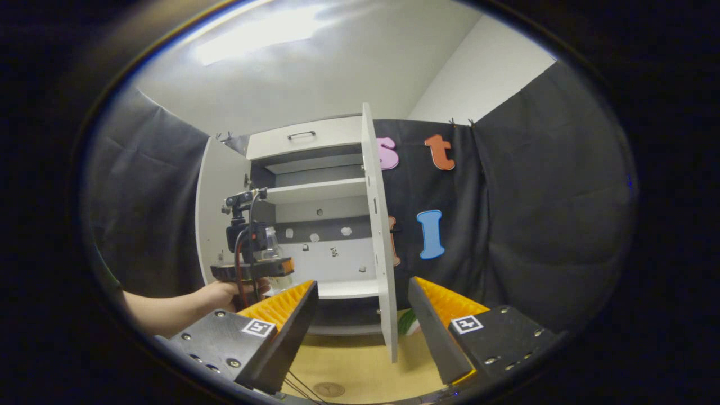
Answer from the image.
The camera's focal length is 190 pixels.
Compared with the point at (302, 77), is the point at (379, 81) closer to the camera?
No.

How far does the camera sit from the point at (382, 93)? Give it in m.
The point at (382, 93) sits about 2.10 m away.

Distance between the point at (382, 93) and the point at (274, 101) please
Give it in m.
Close to 1.53 m.

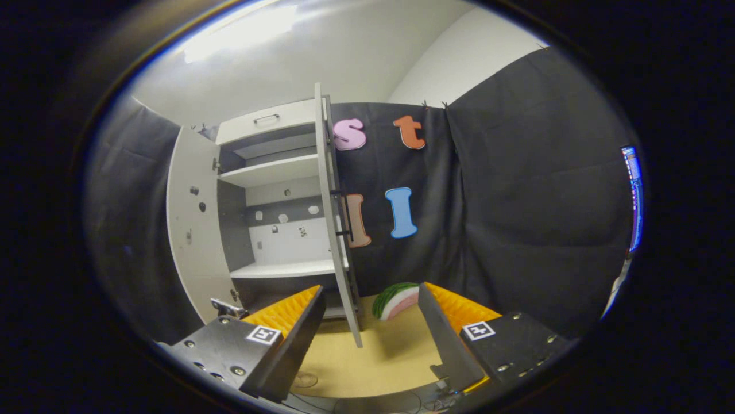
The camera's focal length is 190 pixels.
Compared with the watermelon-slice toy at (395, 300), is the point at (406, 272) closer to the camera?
No.

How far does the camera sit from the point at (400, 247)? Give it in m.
The point at (400, 247) sits about 1.03 m away.

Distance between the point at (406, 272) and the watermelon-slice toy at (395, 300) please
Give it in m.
Close to 0.33 m.

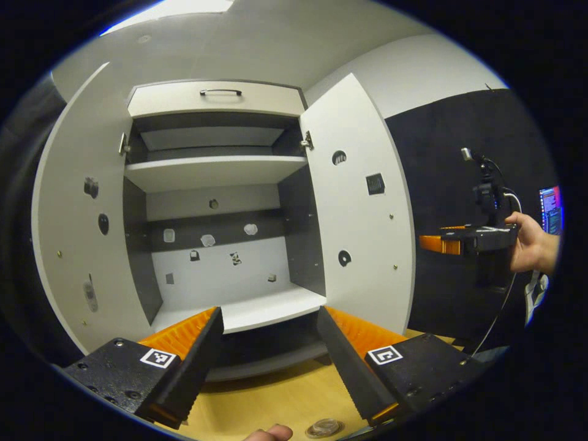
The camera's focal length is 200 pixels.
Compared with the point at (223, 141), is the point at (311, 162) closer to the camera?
Yes.

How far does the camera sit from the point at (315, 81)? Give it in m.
The point at (315, 81) sits about 1.91 m away.

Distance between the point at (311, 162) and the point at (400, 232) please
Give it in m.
Close to 0.31 m.

